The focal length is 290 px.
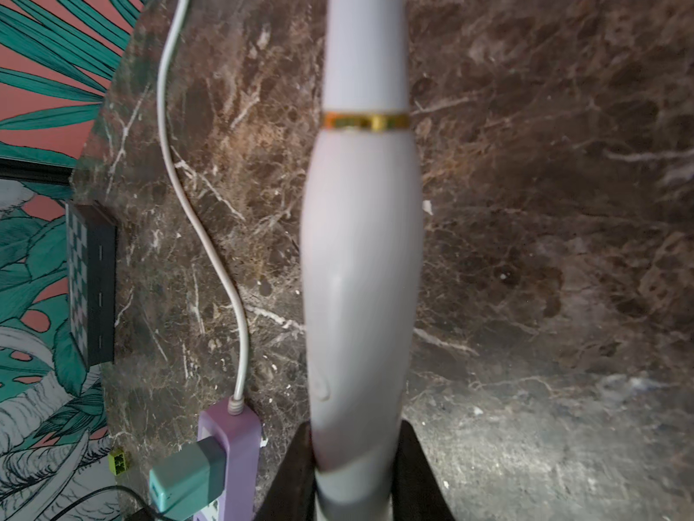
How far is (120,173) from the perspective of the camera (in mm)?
430

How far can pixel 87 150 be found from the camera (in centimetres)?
52.9

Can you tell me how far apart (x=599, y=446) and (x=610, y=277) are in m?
0.061

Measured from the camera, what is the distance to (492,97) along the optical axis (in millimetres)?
128

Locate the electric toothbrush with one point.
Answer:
(361, 271)

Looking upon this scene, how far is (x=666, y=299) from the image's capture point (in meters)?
0.098

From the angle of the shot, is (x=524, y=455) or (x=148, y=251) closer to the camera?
(x=524, y=455)

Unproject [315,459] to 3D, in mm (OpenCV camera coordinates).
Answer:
(-7, 41, 64)

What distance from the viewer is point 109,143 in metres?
0.451

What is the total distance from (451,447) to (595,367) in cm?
7.5

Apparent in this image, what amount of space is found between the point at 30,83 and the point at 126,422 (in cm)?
51.4

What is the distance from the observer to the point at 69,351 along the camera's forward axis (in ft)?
1.963

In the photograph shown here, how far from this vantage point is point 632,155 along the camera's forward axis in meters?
0.102

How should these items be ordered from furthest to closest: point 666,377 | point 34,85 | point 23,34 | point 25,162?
point 25,162 > point 34,85 > point 23,34 > point 666,377

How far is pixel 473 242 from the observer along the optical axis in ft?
0.444

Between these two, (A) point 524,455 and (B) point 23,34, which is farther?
(B) point 23,34

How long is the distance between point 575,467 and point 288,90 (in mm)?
247

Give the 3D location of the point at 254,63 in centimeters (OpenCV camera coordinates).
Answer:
(-7.0, -13.9, 22.6)
